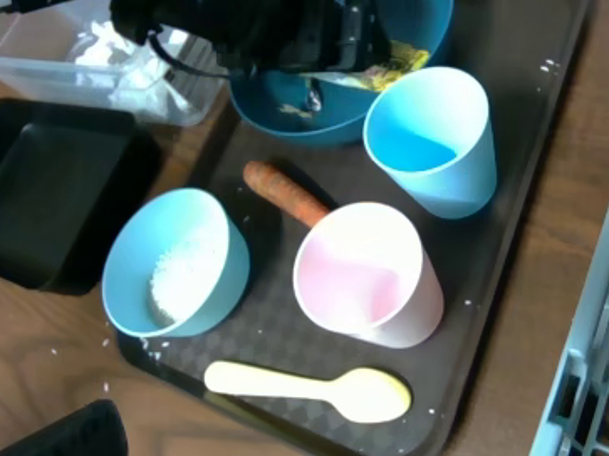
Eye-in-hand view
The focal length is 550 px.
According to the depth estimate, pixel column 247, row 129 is 51.8 centimetres from the camera.
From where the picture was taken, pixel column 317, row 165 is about 45.7 centimetres away.
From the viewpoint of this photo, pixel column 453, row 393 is 32.3 centimetres away.
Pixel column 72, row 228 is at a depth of 58.0 centimetres.
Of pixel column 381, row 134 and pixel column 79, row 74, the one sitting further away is pixel column 79, row 74.
